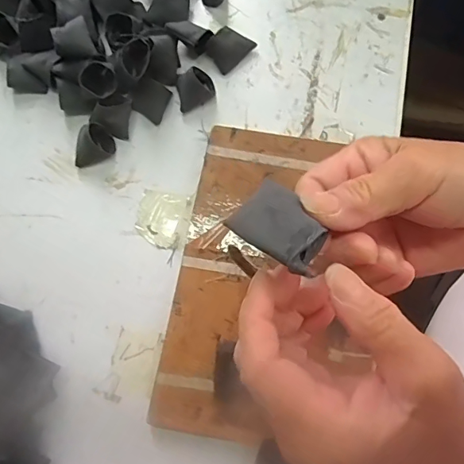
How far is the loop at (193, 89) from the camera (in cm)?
44.0
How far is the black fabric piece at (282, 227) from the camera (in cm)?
18.2
